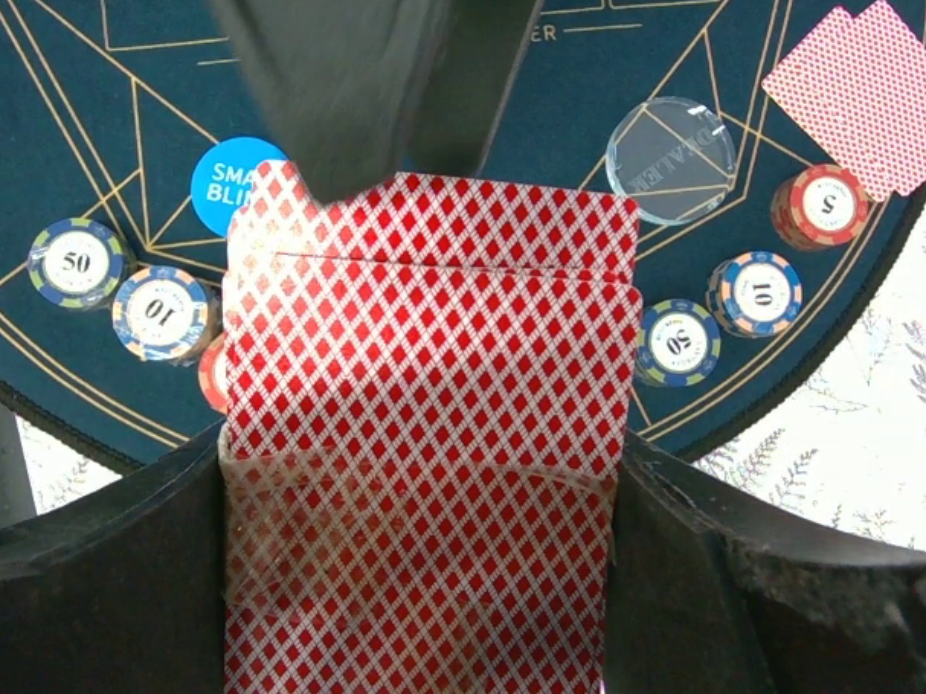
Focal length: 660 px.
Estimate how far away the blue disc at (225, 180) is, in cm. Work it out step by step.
True span ≈ 4.6 cm
Edge pixels: (198, 215), (258, 139)
Span in pixels = √((258 − 198)² + (215 − 139)²) = 97 px
Distance = focal length × true span ÷ span in pixels = 660 × 4.6 ÷ 97 = 31.3 cm
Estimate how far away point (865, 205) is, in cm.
31.9
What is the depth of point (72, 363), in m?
0.30
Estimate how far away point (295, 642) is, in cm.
10.8
